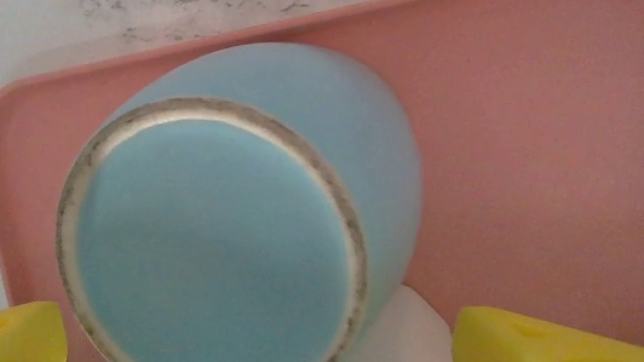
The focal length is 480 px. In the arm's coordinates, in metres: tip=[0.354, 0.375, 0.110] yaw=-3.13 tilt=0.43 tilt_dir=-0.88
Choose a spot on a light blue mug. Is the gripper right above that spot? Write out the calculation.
Light blue mug: at (239, 214)
Where the gripper would land: (259, 329)
Gap right in the image ≈ 0.000 m
Gap up in the image ≈ 0.026 m
Image right, in the arm's axes = (cos(yaw), sin(yaw)) = (cos(-3.13), sin(-3.13)) = (-1.000, -0.012)
Image up, in the arm's axes = (-sin(yaw), cos(yaw)) = (0.012, -1.000)
Move = gap right * image right + gap up * image up = 0.000 * (-1.000, -0.012) + 0.026 * (0.012, -1.000) = (0.000, -0.026) m
Goal = tip + move = (0.354, 0.375) + (0.000, -0.026) = (0.354, 0.349) m
Distance to move = sqrt(0.000^2 + (-0.026)^2) = 0.026 m
Lined up (within 0.02 m)? 0.026 >= 0.02, so no
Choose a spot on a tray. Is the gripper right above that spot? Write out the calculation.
Tray: at (513, 68)
Where the gripper would land: (259, 329)
Gap right in the image ≈ 0.062 m
Gap up in the image ≈ 0.054 m
Image right, in the arm's axes = (cos(yaw), sin(yaw)) = (cos(-3.13), sin(-3.13)) = (-1.000, -0.012)
Image up, in the arm's axes = (-sin(yaw), cos(yaw)) = (0.012, -1.000)
Move = gap right * image right + gap up * image up = 0.062 * (-1.000, -0.012) + 0.054 * (0.012, -1.000) = (-0.061, -0.055) m
Goal = tip + move = (0.354, 0.375) + (-0.061, -0.055) = (0.293, 0.320) m
Distance to move = sqrt((-0.061)^2 + (-0.055)^2) = 0.082 m
Lined up (within 0.02 m)? 0.082 >= 0.02, so no
